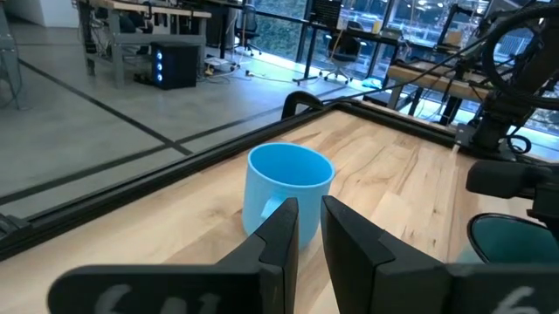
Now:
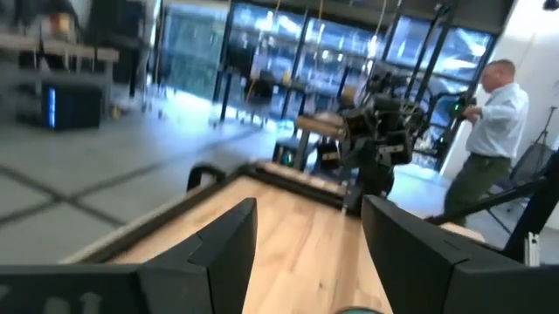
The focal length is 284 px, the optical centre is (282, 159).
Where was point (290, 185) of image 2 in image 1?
[390, 120]
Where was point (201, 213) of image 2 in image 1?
[298, 135]
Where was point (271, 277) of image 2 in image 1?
[377, 195]
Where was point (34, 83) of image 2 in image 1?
[146, 45]
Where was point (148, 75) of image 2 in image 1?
[236, 37]
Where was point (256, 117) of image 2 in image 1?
[340, 76]
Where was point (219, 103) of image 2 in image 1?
[302, 63]
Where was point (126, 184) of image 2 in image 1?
[219, 134]
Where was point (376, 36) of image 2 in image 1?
out of view
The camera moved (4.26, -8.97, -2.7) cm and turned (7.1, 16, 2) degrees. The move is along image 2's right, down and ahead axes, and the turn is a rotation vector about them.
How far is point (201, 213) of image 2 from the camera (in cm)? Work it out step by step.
Same point in image 1: (298, 135)
Lens distortion: small
Corrected for the turn = (298, 135) rotated by (-7.1, -16, -2) degrees = (217, 171)
Parallax in y = 171 − 213 = -42 px
Pixels from centre = 171 − 159 = 12 px
Depth = (focal length × move down − pixels from centre × move ahead) / parallax = (284 × (-8.97) − 12 × (-2.7)) / (-42) = (-2547.48 − (-32.4)) / (-42) = -2515.08 / (-42) = 59.9 cm
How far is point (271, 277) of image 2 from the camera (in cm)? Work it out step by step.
Same point in image 1: (377, 195)
Lens distortion: small
Corrected for the turn = (377, 195) rotated by (-7.1, -16, -2) degrees = (297, 227)
Parallax in y = 227 − 277 = -50 px
Pixels from centre = 227 − 159 = 68 px
Depth = (focal length × move down − pixels from centre × move ahead) / parallax = (284 × (-8.97) − 68 × (-2.7)) / (-50) = (-2547.48 − (-183.6)) / (-50) = -2363.88 / (-50) = 47.3 cm
